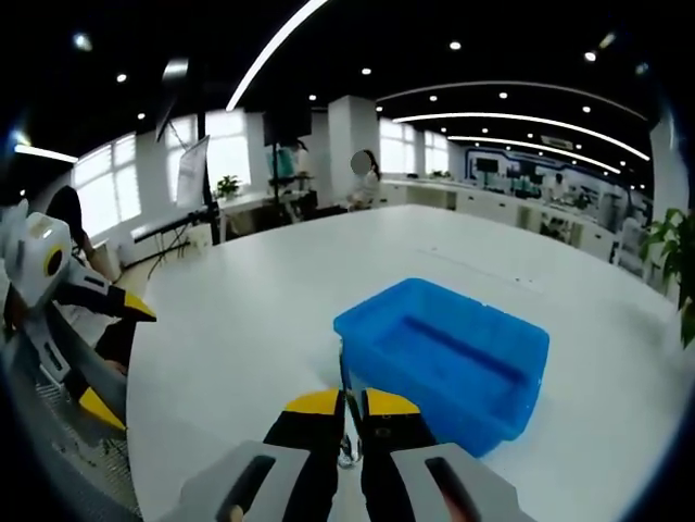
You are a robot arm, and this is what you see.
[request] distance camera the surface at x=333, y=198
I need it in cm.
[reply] About 458.2 centimetres from the camera.
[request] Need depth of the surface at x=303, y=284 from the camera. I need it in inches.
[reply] I'd say 14.2 inches.
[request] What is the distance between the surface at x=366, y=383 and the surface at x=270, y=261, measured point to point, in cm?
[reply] They're about 35.2 centimetres apart.
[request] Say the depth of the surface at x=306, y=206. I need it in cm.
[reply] Close to 245.4 centimetres.
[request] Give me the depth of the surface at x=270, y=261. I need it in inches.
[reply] Its depth is about 18.1 inches.
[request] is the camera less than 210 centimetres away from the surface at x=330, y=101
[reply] no
